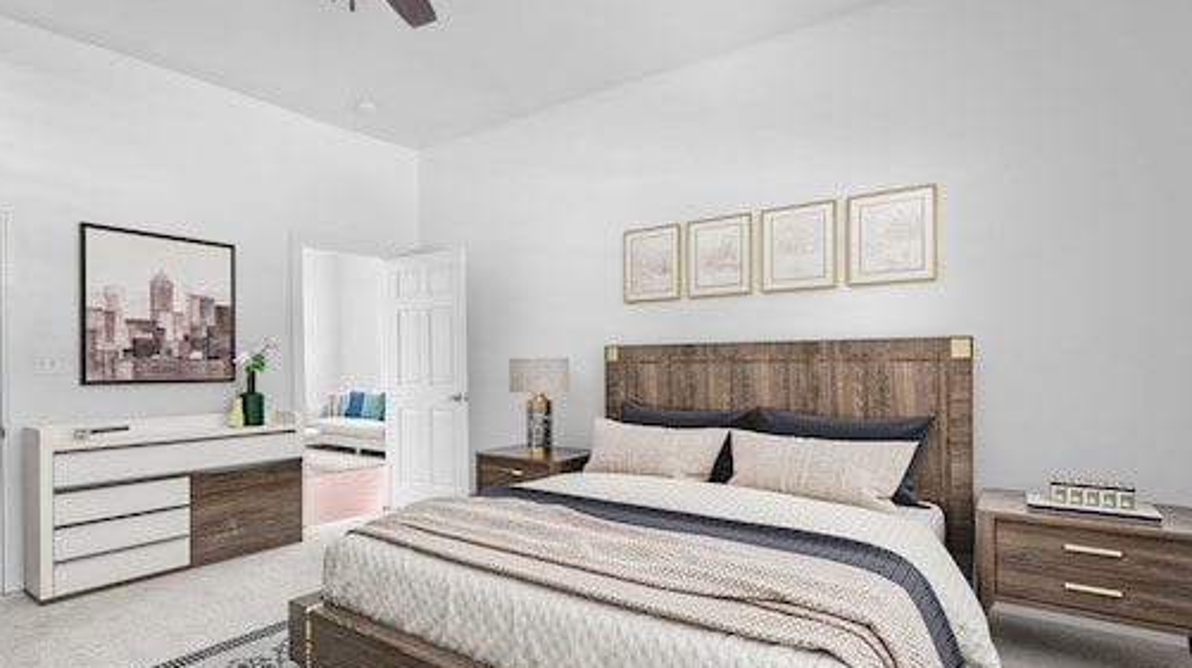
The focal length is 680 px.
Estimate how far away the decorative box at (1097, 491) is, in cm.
254.7
